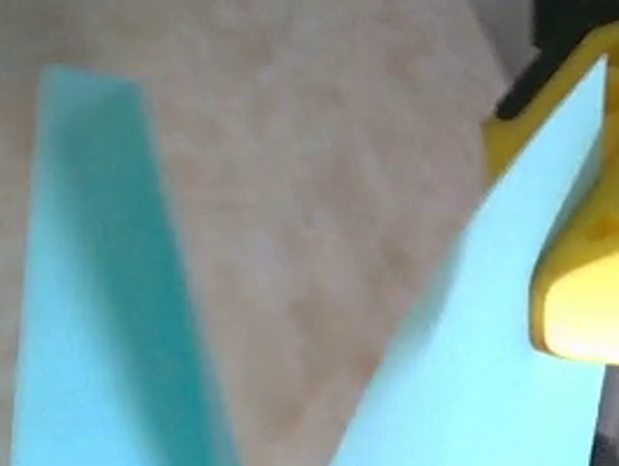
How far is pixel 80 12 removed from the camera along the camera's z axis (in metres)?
0.326

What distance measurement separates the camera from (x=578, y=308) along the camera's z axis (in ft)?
0.420

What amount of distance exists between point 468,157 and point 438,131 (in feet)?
0.113

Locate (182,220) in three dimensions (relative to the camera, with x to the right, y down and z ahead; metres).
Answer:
(-0.044, -0.004, 0.330)

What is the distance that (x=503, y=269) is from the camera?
11.9cm

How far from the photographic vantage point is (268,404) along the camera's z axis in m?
0.331

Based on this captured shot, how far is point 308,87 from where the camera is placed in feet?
1.420

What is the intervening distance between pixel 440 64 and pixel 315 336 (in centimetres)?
26.2

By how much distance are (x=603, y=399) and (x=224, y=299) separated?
37.1 cm

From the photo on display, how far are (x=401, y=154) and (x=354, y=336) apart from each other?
0.430 ft

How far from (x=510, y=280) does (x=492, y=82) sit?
53.5 centimetres

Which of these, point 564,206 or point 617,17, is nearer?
point 564,206

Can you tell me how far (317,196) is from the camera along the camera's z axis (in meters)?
0.406

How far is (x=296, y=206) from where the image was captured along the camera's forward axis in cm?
39.1

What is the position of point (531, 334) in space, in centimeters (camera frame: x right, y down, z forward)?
(3.3, 1.5, 13.1)

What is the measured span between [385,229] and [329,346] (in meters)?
0.090

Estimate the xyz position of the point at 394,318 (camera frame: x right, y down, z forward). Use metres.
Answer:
(0.040, 0.040, 0.422)

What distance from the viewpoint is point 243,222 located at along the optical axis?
35.7 cm

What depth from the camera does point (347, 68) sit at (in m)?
0.469
